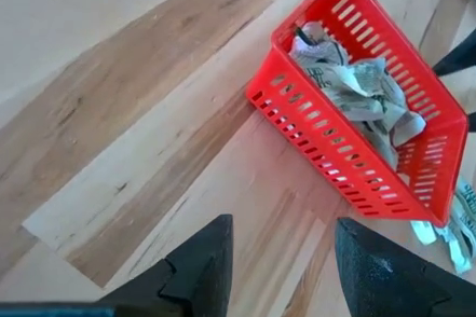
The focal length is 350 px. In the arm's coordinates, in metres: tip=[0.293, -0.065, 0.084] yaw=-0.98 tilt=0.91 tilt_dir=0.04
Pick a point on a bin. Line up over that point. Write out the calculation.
Bin: at (363, 139)
Spot straight below the gripper: (182, 267)
Gap right in the image ≈ 0.071 m
Gap up in the image ≈ 0.065 m
Image right, in the arm's axes = (cos(yaw), sin(yaw)) = (cos(-0.98), sin(-0.98)) = (0.557, -0.830)
Image up, in the arm's axes = (-sin(yaw), cos(yaw)) = (0.830, 0.557)
Move = gap right × image right + gap up × image up = 0.071 × (0.557, -0.830) + 0.065 × (0.830, 0.557) = (0.093, -0.023) m
Target = tip + move = (0.293, -0.065) + (0.093, -0.023) = (0.386, -0.088) m
Distance to move = √(0.093² + (-0.023)²) = 0.096 m
Lined up before moving (within 0.02 m)? 0.096 ≥ 0.02, so no
